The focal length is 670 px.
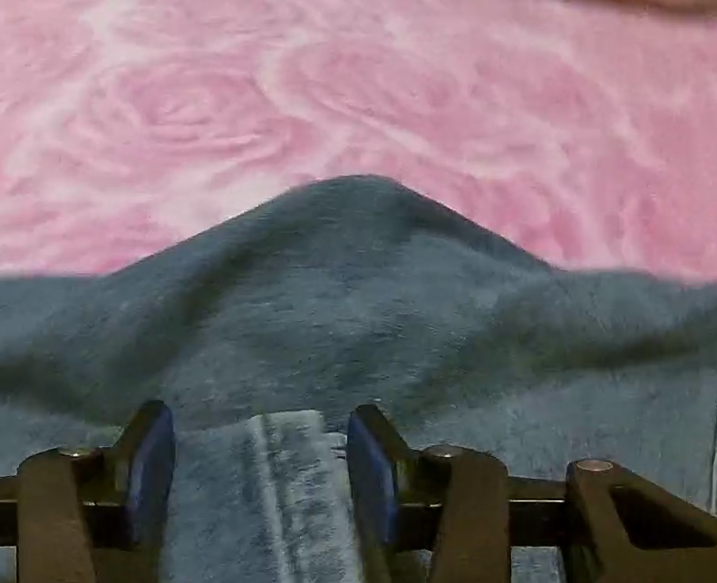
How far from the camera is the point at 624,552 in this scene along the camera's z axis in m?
0.069

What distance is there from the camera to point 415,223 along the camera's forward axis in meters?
0.166

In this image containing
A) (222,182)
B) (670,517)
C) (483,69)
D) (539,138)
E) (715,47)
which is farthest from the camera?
(715,47)

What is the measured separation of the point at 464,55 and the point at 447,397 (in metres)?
0.281

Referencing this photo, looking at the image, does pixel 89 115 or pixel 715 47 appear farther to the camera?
pixel 715 47

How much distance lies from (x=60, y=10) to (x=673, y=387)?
368mm

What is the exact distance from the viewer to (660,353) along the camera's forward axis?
0.150m

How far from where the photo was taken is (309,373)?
0.445ft

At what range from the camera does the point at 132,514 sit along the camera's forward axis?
8.4cm

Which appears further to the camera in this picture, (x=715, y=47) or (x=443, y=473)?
(x=715, y=47)

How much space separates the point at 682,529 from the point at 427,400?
7.0 cm

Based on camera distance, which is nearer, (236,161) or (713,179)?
(236,161)

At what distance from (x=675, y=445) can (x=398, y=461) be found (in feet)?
0.236

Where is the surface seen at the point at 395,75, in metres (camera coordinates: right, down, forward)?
(0.020, -0.106, 0.324)

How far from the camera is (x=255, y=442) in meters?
0.124

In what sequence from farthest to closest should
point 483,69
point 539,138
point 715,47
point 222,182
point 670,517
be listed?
point 715,47 → point 483,69 → point 539,138 → point 222,182 → point 670,517

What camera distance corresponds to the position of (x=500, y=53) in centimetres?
38.6

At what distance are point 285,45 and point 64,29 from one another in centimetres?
12.2

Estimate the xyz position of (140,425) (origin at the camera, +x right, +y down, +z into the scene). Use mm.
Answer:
(-35, 22, 105)

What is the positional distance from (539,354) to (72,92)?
0.224 metres

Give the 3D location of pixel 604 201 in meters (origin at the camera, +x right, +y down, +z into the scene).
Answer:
(0.099, -0.035, 0.258)

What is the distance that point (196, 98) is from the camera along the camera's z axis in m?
0.272

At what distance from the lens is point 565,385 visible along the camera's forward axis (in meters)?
0.144
